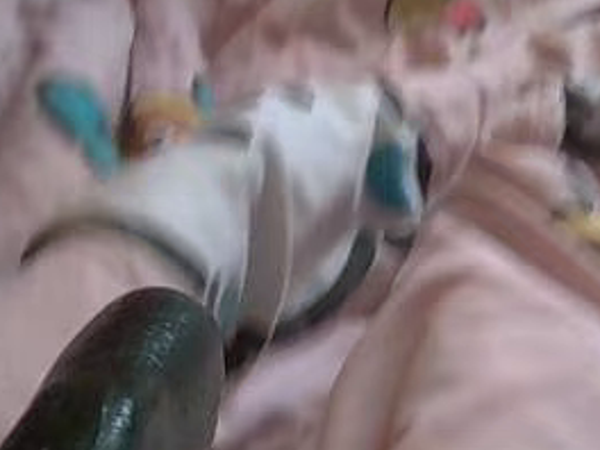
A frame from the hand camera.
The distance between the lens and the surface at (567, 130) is 40.6 cm.
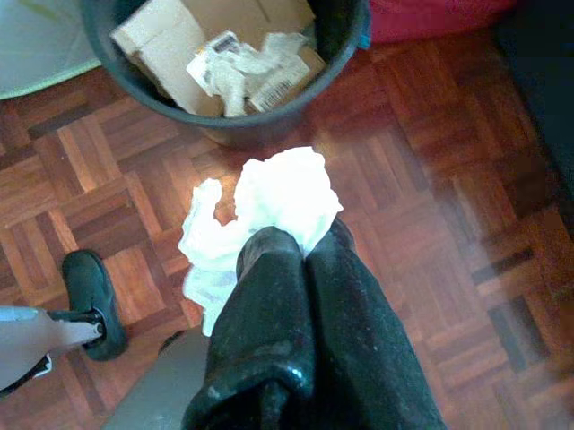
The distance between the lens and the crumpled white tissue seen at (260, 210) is 9.1 cm.
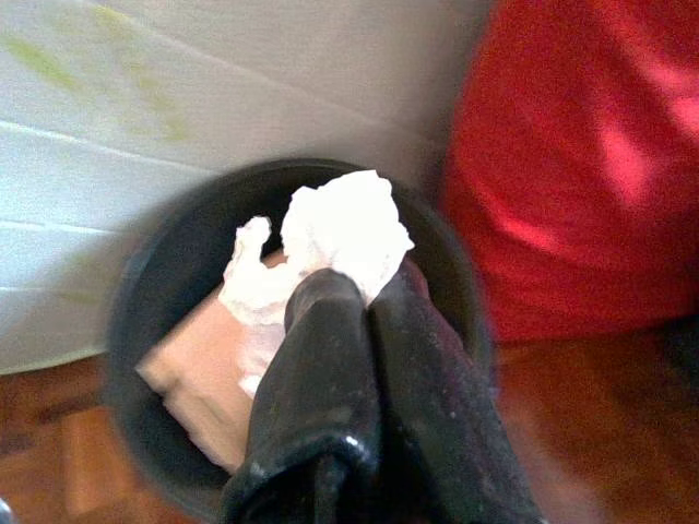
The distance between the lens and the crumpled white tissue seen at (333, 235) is 8.6 cm.
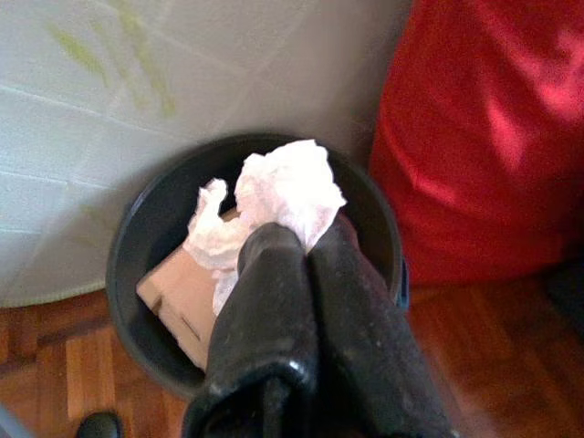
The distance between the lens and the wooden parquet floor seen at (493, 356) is 57.2 cm.
